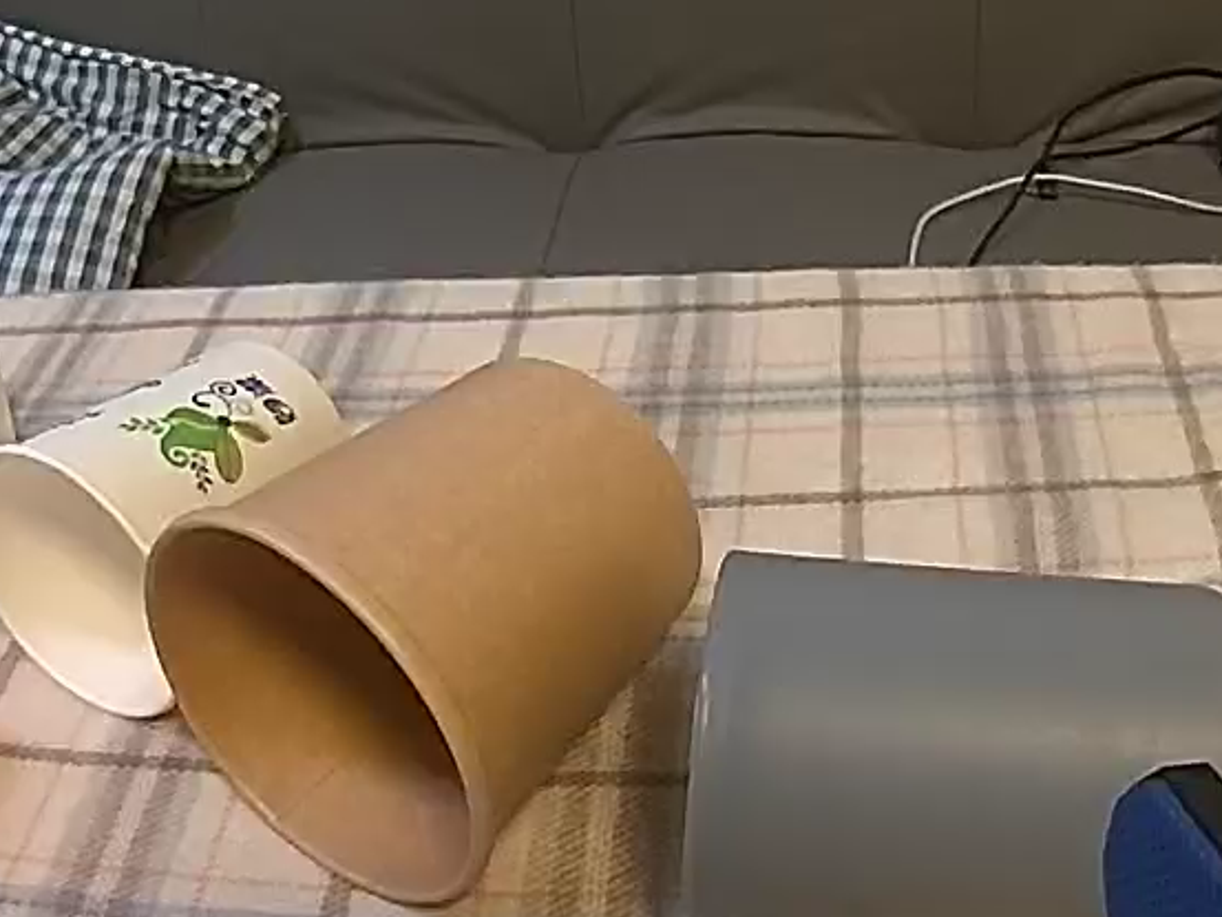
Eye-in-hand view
> Between the white cup located at <60, 515> and the brown paper cup located at <392, 635>, what's closest to the camera?
brown paper cup
> Based on this photo, what's the distance between the brown paper cup located at <392, 635> and the white cup located at <60, 515>? (Unit: millimetres) Leave out the unit.
119
> How much jaw opening does the brown paper cup located at <392, 635> require? (Unit: millimetres) Leave out the unit.
74
